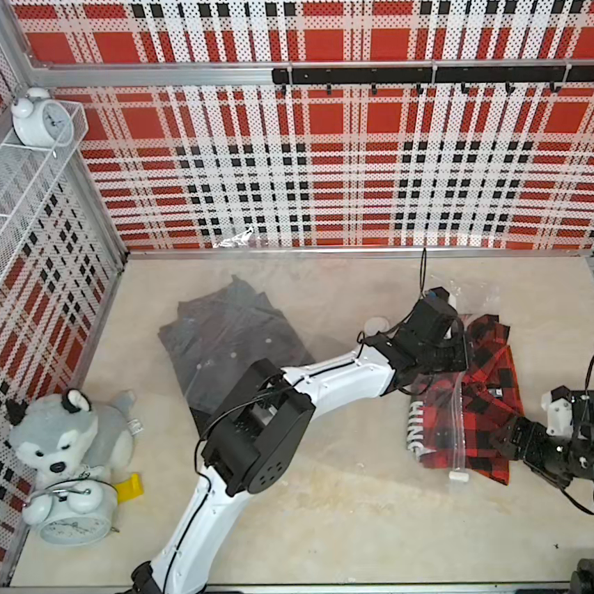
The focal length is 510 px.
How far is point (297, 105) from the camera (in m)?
0.991
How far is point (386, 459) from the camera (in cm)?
90.5
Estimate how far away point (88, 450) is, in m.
0.783
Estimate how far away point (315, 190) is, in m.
1.169
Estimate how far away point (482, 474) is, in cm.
87.5
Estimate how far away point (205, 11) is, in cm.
84.7
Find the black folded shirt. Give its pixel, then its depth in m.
(215, 330), 1.021 m
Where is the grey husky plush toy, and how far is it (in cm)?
(65, 435), 73.9 cm
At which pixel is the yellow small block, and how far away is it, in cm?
(133, 488), 85.9 cm
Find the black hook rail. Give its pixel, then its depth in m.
(372, 76), 0.904 m
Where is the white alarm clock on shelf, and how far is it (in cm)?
(39, 120), 81.0 cm
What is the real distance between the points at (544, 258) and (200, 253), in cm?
85.2
